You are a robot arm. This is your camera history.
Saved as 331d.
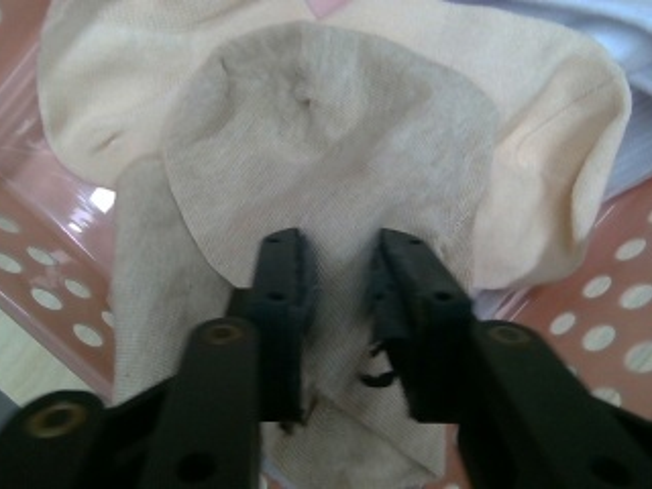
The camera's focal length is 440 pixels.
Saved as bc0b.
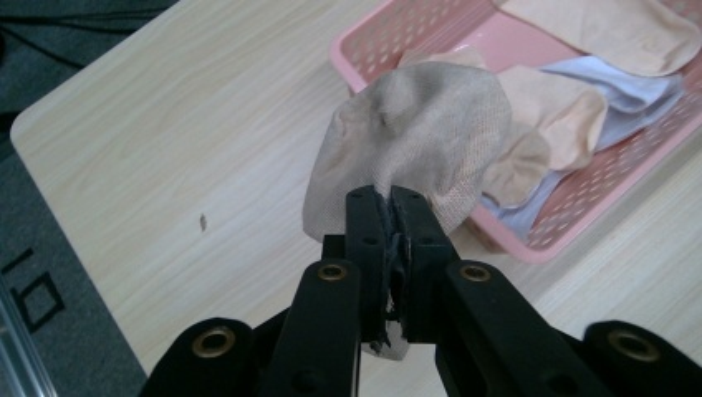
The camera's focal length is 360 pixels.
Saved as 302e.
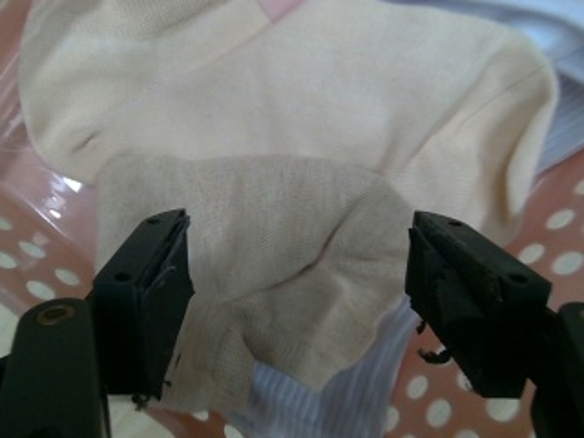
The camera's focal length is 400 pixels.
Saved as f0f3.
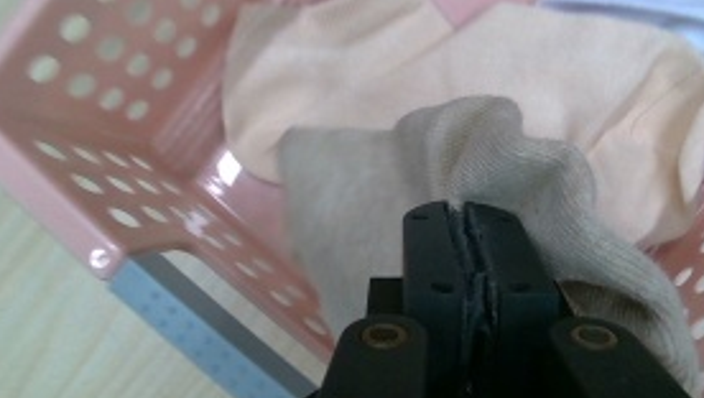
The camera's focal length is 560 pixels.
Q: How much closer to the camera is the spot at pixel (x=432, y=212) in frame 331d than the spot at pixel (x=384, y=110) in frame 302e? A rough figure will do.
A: 1 inch
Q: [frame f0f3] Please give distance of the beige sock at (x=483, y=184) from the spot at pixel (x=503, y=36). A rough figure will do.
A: Around 4 inches
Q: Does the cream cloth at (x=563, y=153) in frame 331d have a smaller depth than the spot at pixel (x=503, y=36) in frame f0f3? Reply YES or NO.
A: YES
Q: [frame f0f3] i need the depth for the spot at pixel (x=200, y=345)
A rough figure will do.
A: Around 6 inches
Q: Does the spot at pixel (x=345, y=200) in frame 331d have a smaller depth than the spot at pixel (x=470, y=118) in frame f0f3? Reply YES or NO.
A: YES
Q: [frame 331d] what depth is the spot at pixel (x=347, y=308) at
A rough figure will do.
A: Around 4 inches
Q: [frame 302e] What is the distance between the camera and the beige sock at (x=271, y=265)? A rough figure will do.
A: Around 5 inches
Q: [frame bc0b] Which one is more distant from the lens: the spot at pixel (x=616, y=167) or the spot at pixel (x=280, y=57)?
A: The spot at pixel (x=280, y=57)
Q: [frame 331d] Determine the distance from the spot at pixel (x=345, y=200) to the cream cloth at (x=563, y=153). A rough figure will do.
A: Around 3 inches
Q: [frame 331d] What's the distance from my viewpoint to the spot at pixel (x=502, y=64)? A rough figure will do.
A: Around 5 inches
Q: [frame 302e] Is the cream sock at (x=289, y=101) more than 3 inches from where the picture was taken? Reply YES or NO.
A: YES
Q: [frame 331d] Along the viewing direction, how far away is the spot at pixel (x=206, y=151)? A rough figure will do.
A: Around 5 inches
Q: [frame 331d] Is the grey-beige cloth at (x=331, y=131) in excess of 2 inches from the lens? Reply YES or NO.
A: YES
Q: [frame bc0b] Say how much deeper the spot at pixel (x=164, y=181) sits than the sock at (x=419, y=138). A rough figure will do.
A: Around 8 inches
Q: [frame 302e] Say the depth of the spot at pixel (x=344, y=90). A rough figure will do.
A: Around 5 inches
